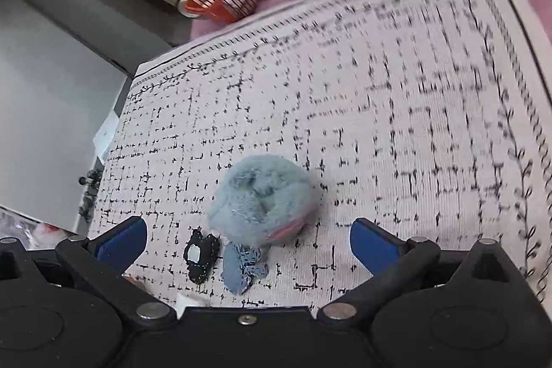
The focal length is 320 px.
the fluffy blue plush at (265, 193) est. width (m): 0.073
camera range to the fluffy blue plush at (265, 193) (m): 0.266
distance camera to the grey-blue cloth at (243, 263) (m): 0.313
